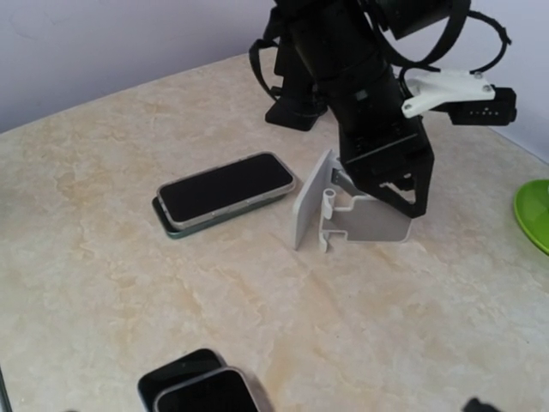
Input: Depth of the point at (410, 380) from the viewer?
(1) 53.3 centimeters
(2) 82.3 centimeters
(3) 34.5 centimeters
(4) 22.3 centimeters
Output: 3
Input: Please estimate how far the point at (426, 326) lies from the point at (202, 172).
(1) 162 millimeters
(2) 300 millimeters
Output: 2
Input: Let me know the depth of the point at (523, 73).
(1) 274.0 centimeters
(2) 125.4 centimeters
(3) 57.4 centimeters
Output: 3
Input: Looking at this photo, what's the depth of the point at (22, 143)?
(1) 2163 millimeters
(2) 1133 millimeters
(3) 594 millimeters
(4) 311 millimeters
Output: 3
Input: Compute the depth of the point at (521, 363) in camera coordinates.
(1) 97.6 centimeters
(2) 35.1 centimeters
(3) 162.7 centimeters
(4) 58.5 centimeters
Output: 2
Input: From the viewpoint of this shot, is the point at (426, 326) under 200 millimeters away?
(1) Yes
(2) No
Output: 2
